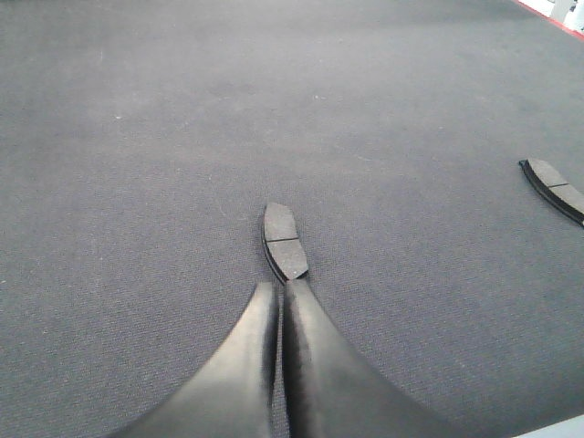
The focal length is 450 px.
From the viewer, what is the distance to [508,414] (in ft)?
1.136

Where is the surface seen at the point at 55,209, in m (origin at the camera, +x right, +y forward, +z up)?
(-0.230, 0.460, -0.011)

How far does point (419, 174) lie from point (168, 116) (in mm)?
332

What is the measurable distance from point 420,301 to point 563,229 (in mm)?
207

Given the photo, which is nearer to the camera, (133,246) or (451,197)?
(133,246)

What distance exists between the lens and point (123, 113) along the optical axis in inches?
23.63

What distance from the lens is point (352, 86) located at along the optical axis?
0.700m

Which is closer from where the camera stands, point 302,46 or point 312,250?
point 312,250

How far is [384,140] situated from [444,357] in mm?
305

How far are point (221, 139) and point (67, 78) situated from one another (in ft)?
0.880

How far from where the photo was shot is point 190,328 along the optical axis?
0.375 m

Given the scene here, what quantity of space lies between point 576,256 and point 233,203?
1.179ft

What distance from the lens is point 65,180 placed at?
0.495 meters

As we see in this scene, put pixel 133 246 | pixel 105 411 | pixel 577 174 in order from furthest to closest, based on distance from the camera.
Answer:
pixel 577 174, pixel 133 246, pixel 105 411

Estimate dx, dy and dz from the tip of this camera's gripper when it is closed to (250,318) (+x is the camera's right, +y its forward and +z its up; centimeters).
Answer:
(-0.7, -2.5, 0.5)

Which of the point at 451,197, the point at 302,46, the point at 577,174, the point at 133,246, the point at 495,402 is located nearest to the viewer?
the point at 495,402

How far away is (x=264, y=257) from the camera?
435mm

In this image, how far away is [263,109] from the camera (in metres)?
0.632

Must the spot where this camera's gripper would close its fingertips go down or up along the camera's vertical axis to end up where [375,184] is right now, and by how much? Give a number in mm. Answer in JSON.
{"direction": "up", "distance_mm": 46}

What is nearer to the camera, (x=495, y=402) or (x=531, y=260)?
(x=495, y=402)

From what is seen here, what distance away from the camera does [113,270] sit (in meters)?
0.411

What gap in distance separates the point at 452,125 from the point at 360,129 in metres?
0.134

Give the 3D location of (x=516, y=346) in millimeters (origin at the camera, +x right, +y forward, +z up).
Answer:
(200, 387, -126)

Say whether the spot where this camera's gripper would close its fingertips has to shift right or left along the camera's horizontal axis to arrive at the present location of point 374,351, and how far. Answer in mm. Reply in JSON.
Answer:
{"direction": "right", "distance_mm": 76}

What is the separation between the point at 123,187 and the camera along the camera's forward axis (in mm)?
493

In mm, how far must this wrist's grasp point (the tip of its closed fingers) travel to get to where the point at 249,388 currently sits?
50

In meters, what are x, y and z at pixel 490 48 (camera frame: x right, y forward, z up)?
(0.387, 0.843, 0.278)
